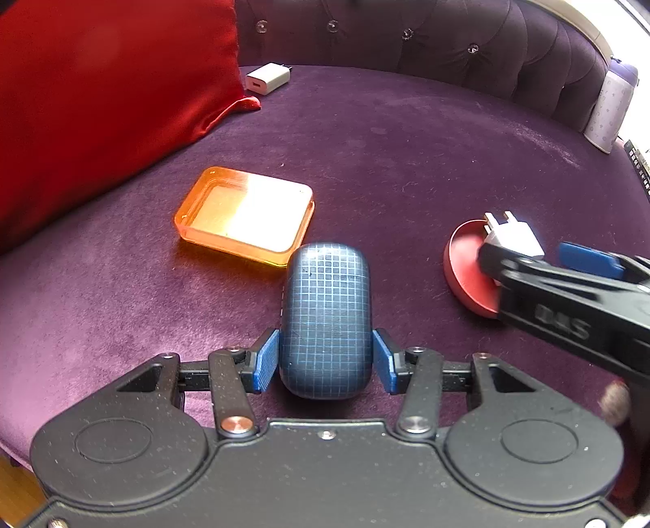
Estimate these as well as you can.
Depth check: which is nearer the camera, point (436, 299) or point (226, 363)?
point (226, 363)

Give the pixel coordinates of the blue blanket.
No blue blanket visible.

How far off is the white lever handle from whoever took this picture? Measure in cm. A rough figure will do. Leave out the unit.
Not found.

At which pixel can you see the dark blue gridded case, and how far away, in cm?
(327, 309), 13 centimetres

Ranking point (557, 150) and point (192, 384) by distance from the camera, which comes out farther?
point (557, 150)

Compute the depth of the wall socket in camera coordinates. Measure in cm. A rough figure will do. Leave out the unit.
Not in frame.

